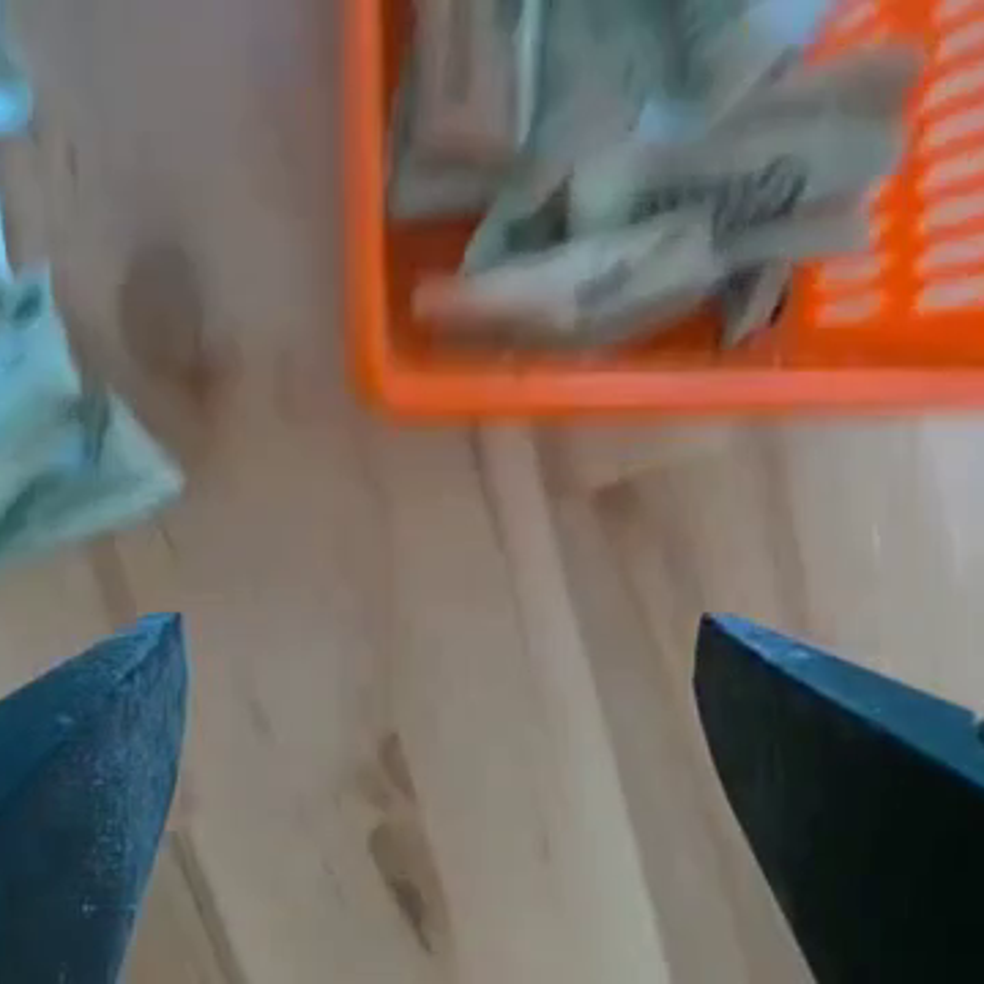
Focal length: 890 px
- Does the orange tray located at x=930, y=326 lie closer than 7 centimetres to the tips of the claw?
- No
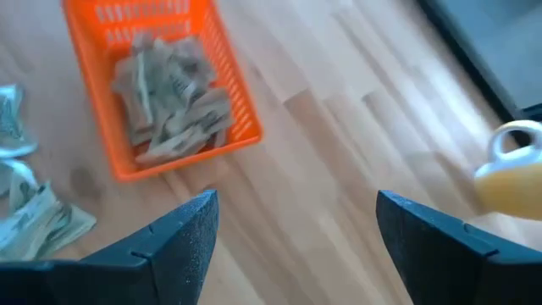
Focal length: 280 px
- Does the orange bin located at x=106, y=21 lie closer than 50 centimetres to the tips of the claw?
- Yes
